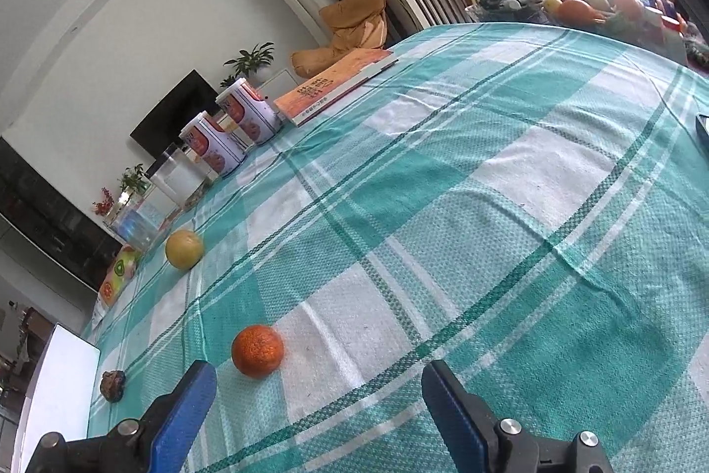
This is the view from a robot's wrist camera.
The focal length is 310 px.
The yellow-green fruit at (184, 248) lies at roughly 0.34 m from the camera.
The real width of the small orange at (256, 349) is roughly 0.03 m.
